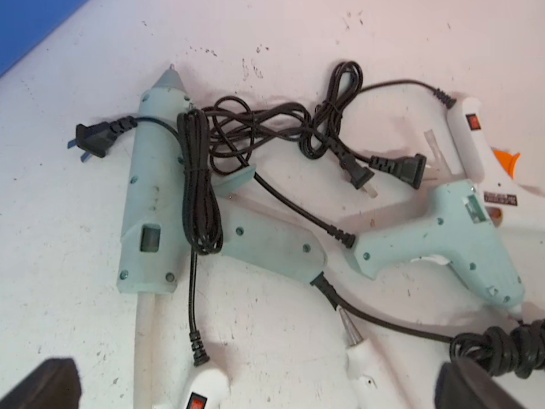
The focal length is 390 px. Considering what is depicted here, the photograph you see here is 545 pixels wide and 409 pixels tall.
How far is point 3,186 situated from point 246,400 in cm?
23.2

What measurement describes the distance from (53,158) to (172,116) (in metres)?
0.102

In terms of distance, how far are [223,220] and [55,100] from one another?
17.5cm

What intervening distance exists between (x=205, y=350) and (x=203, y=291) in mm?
39

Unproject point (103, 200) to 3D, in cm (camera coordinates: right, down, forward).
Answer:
(-13.2, -0.4, 30.1)

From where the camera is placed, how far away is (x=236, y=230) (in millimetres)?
282

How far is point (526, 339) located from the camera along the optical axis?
0.295 metres

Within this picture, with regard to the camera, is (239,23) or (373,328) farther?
(239,23)

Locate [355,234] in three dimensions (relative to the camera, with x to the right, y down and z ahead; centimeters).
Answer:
(6.5, 2.1, 31.0)

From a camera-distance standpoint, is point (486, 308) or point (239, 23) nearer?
point (486, 308)

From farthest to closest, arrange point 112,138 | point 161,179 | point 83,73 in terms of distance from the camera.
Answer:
point 83,73 > point 112,138 > point 161,179

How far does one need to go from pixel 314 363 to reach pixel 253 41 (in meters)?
0.266

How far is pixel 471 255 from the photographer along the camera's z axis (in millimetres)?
307

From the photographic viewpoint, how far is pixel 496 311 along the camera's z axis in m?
0.329

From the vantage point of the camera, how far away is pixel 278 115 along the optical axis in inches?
12.92

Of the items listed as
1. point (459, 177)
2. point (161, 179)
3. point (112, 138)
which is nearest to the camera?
point (161, 179)

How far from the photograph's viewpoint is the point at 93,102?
0.319 m

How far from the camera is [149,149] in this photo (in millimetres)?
278

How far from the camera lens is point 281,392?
28.8cm

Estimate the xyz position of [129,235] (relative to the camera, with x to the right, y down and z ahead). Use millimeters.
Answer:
(-97, 19, 263)

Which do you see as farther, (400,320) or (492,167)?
(492,167)

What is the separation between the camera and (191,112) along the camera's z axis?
283 mm

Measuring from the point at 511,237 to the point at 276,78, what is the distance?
0.811ft
